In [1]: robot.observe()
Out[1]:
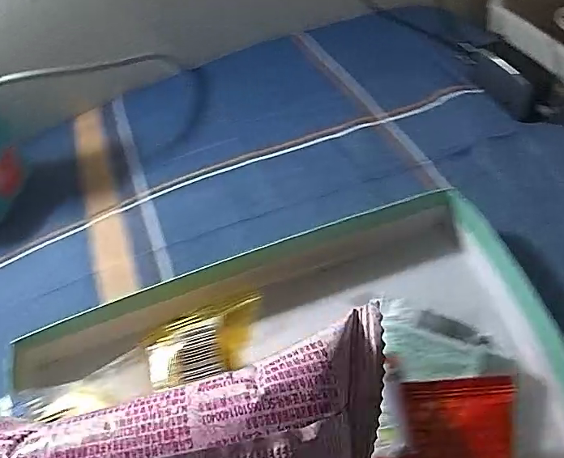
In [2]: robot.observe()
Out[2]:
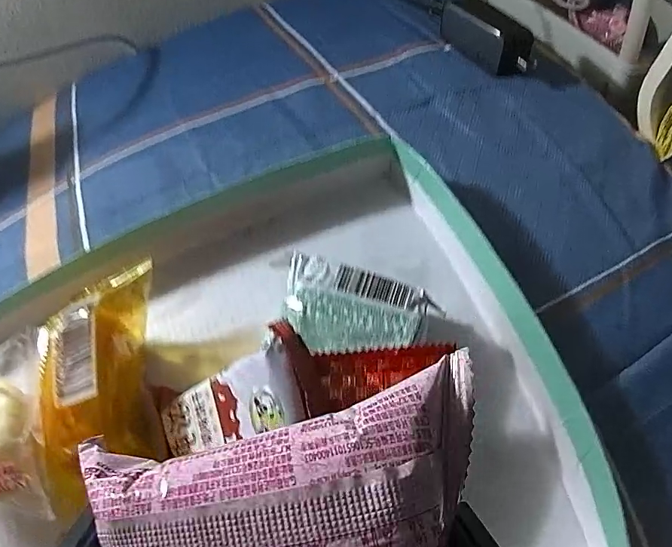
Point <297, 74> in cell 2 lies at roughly 335 millimetres from the camera.
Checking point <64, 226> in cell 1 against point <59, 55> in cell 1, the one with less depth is point <64, 226> in cell 1.
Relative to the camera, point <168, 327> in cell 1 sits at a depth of 272 millimetres.
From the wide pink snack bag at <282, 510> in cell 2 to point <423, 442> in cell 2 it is 32 millimetres.
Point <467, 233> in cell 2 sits 214 millimetres from the camera.
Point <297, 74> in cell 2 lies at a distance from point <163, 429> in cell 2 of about 275 millimetres.
